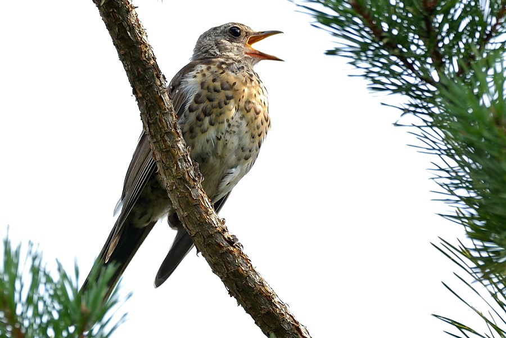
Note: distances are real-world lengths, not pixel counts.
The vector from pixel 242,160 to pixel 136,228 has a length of 9.1 centimeters.
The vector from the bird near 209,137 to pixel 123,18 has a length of 17.0 centimeters.
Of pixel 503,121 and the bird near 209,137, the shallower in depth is pixel 503,121.
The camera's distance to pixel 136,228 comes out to 65.3 centimeters.
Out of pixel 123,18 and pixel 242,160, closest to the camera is pixel 123,18.
